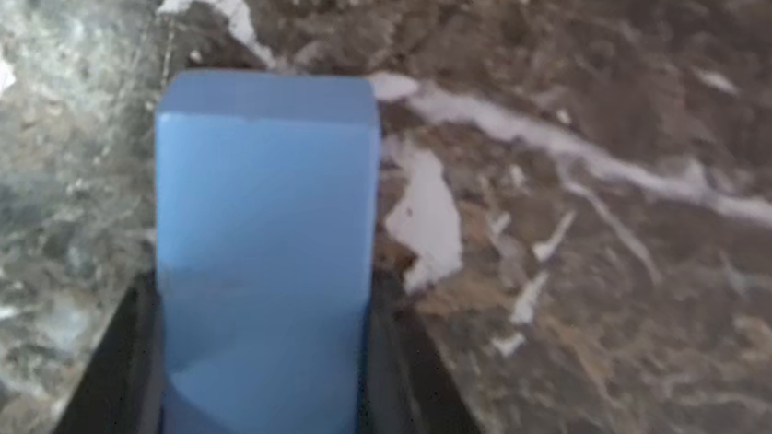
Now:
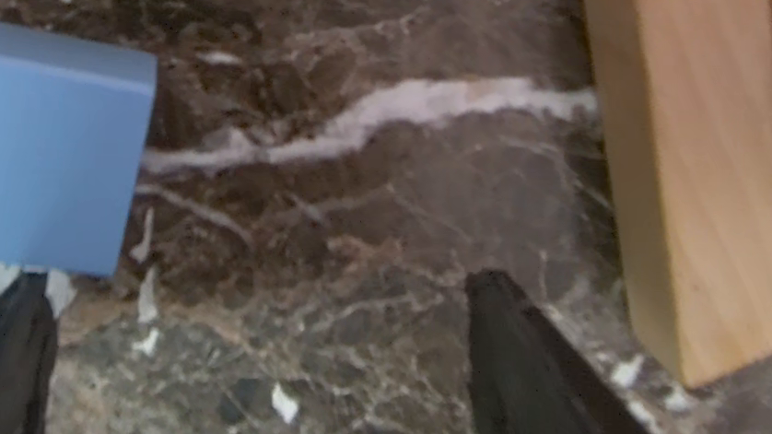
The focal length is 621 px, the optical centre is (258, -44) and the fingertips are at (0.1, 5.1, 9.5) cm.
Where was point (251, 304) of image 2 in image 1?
[629, 350]
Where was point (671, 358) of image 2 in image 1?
out of view
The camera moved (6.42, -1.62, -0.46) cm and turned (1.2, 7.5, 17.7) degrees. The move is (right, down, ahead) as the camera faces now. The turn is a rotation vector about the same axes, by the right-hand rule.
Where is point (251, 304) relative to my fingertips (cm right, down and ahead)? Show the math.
Same point in image 1: (629, 350)
Lens distortion: small
Without the rotation = (629, 350) rotated by (-1.2, -7.5, -17.7) degrees = (625, 226)
Disparity in x = 625 − 251 = 374 px
Pixels from centre = 625 − 258 = 367 px
Depth = (focal length × move right − pixels from centre × move ahead) ÷ disparity = (621 × 6.42 − 367 × (-0.46)) ÷ 374 = (3986.82 − (-168.82)) ÷ 374 = 4155.64 ÷ 374 = 11.1 cm
Right of the camera ≈ -0.1 cm
Down from the camera ≈ 5.8 cm
Offset = (right, down, depth) − fingertips = (-0.1, 5.8, 11.1) − (0.1, 5.1, 9.5) = (-0.2, 0.7, 1.6) cm
Between the fingers? maybe
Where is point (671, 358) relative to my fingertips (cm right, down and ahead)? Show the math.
Same point in image 1: out of view, so can't triangulate
Estimated depth ≈ 11.8 cm
Right of the camera ≈ 7.9 cm
Down from the camera ≈ 7.1 cm
Offset = (right, down, depth) − fingertips = (7.9, 7.1, 11.8) − (0.1, 5.1, 9.5) = (7.8, 2.0, 2.3) cm
Between the fingers? no
